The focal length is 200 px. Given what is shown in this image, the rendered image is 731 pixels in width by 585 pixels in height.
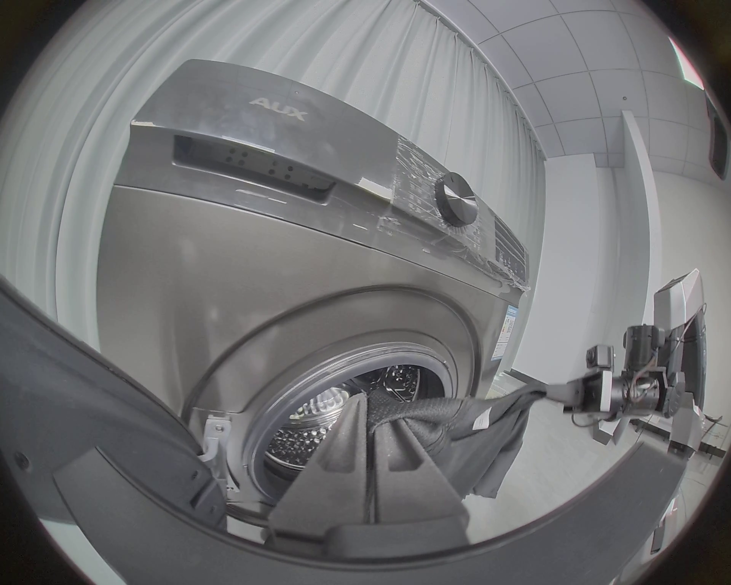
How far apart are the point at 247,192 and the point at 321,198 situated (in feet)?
0.176

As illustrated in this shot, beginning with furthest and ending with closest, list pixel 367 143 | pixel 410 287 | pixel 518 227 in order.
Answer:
pixel 518 227
pixel 410 287
pixel 367 143

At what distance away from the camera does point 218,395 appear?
13.4 centimetres

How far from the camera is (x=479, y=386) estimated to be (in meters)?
0.333

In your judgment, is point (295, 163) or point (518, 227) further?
point (518, 227)

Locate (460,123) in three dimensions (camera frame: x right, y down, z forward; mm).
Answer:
(575, -1023, 888)

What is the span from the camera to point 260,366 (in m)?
0.150

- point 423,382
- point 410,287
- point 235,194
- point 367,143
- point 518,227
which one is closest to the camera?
point 235,194

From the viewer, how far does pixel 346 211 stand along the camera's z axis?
14.6cm

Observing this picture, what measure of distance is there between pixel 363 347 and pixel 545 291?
2.548 m

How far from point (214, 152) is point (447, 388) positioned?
1.255 feet

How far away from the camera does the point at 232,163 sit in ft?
0.343

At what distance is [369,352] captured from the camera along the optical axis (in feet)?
0.642

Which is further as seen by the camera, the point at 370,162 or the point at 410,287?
the point at 410,287

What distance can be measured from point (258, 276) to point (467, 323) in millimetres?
266

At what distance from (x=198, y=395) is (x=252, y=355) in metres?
0.063

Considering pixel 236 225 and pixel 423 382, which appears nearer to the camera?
pixel 236 225

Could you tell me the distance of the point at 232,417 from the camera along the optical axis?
142 mm

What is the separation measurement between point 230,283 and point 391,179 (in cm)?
15.1

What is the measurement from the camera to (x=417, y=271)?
193 millimetres

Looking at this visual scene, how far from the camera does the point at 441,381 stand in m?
0.266

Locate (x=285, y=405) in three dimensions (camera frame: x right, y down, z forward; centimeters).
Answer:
(-7.4, 10.4, 16.0)

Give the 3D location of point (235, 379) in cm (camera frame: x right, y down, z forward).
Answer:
(-10.9, 7.3, 14.0)
